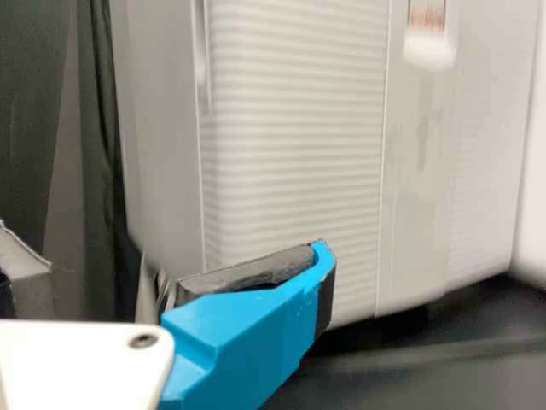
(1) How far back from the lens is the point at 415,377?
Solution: 28.8 cm
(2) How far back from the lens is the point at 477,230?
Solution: 32.6 cm
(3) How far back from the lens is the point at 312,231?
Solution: 24.3 cm
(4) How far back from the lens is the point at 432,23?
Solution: 25.3 cm
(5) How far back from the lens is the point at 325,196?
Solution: 24.3 cm
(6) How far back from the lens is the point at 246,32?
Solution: 20.1 cm
